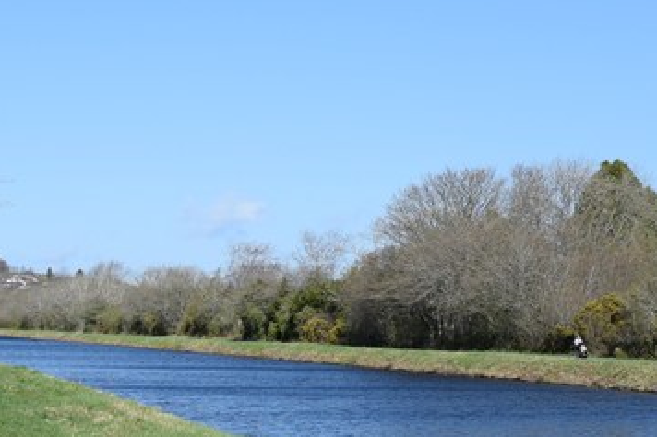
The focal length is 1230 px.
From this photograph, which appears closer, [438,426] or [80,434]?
[80,434]

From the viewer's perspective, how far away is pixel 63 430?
2199 cm

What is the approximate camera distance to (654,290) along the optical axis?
230 feet

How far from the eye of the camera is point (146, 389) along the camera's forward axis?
5488 centimetres

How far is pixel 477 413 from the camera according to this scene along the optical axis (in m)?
44.2

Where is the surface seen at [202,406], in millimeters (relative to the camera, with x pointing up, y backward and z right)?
(-7012, -45718, -4711)

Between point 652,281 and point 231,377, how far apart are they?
2494 cm

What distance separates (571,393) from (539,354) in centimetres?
1747

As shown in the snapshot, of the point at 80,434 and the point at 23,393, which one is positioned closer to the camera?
the point at 80,434

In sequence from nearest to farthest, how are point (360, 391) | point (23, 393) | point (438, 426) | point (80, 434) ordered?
point (80, 434)
point (23, 393)
point (438, 426)
point (360, 391)

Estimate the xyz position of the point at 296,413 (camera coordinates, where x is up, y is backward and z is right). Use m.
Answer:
(-6.86, -43.00, -1.14)

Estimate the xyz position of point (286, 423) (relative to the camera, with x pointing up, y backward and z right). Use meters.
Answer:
(-6.54, -39.11, -1.33)

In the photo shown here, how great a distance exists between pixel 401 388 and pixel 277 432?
25195 mm

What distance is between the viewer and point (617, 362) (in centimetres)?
6185

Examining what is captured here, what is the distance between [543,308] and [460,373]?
8116 millimetres

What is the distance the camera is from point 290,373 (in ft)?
250

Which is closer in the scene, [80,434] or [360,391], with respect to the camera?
[80,434]

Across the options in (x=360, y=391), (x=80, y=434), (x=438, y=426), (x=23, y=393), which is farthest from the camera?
(x=360, y=391)

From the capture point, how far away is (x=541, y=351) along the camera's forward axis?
7780 cm

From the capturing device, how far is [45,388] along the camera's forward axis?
32570 mm

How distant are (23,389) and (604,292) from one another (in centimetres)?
5319

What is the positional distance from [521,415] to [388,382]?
74.6 feet

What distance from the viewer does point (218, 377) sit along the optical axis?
231ft
